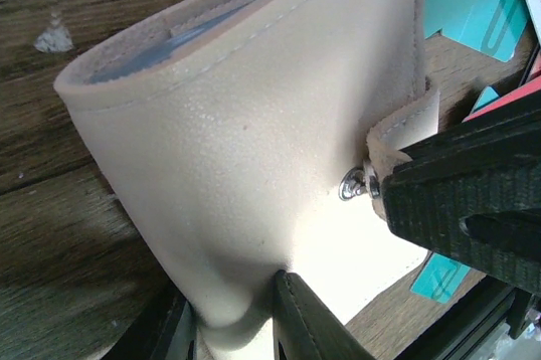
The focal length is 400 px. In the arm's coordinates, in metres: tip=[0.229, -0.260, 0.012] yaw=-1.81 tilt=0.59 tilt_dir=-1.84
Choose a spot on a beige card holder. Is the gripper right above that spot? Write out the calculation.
Beige card holder: pixel (226, 112)
Spot straight below the gripper: (234, 296)
Offset right in the picture ~ -0.007 m
Offset up in the picture ~ 0.052 m
Picture right, in the arm's axes = (cos(yaw), sin(yaw)) = (cos(-1.81), sin(-1.81)) = (-0.237, -0.972)
Picture up, in the arm's axes = (-sin(yaw), cos(yaw)) = (0.972, -0.237)
Move = offset right * picture right + offset up * picture up = -0.007 * (-0.237, -0.972) + 0.052 * (0.972, -0.237) = (0.052, -0.006) m
New position = tip + move = (0.229, -0.260) + (0.052, -0.006) = (0.281, -0.266) m
Length of the move = sqrt(0.052**2 + (-0.006)**2) = 0.052 m
Lined up (within 0.02 m)? 0.052 >= 0.02, so no
